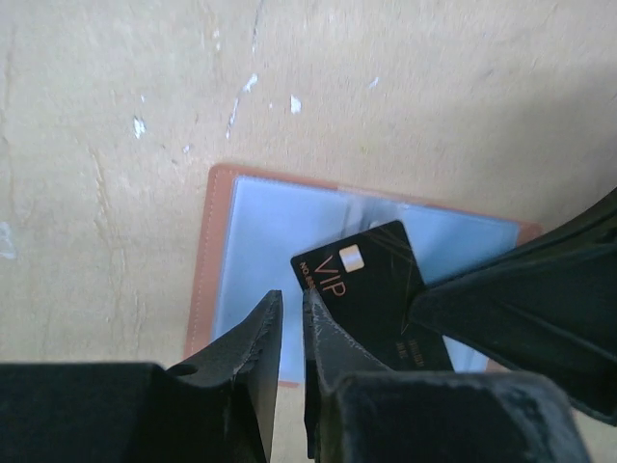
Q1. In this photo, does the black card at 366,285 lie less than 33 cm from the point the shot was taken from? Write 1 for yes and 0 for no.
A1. 1

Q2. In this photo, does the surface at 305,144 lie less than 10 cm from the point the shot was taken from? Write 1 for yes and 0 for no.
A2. 0

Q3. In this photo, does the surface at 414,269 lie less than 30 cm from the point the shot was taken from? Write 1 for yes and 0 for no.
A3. 1

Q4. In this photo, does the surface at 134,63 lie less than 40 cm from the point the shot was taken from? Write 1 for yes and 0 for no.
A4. 1

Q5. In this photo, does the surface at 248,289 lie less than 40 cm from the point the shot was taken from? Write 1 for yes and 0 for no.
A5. 1

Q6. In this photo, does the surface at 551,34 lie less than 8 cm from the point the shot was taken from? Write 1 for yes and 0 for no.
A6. 0

